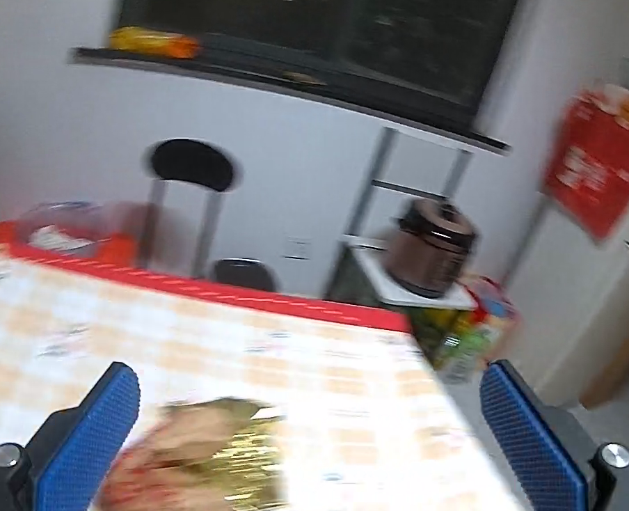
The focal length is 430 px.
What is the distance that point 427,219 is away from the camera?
128.7 cm

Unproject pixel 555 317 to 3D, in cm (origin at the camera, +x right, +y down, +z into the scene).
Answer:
(97.0, 25.4, 152.1)

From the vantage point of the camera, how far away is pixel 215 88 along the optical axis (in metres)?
1.209

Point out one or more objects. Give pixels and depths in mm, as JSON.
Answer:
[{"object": "red-and-gold foil packet", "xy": [200, 484], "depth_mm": 311}]

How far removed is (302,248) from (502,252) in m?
0.977

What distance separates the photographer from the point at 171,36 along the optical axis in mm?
1101

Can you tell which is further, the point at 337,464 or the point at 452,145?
the point at 452,145

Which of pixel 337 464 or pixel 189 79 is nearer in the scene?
pixel 337 464

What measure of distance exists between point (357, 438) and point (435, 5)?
4.887ft

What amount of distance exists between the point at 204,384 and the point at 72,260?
298 millimetres

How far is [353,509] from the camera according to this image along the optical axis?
38.6cm

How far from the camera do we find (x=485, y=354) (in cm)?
169.0

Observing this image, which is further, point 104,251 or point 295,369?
point 104,251

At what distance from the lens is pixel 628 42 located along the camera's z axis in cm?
137.7

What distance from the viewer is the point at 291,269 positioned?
167.8 centimetres

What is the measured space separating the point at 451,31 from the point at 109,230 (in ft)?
4.777

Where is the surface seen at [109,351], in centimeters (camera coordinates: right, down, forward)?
(-24.8, 11.8, 46.9)

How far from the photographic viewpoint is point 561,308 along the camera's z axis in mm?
1500
